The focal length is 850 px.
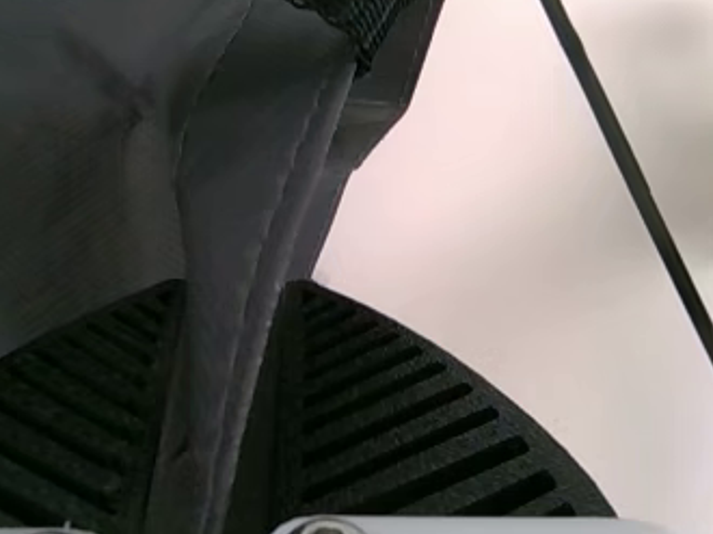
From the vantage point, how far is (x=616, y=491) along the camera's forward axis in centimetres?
47.6

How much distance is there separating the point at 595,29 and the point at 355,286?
0.275 meters

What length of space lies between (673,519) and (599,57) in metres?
0.288

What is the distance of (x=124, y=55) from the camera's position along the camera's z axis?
294 mm

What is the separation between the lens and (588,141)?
1.755 ft

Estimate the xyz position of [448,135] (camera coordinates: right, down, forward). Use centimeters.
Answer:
(5.1, -7.4, 47.6)

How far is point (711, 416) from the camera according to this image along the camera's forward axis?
1.732 feet

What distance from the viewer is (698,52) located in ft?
2.028

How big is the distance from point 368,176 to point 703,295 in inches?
9.89

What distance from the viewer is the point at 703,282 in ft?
1.823

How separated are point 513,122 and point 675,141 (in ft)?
0.466

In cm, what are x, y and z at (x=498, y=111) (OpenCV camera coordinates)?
(8.3, -9.2, 50.1)

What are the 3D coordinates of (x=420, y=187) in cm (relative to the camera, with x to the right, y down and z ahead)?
(3.4, -4.3, 45.7)

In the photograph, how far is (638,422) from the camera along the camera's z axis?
0.495 metres

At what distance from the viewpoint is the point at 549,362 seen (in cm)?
47.3

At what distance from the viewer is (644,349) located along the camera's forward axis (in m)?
0.513
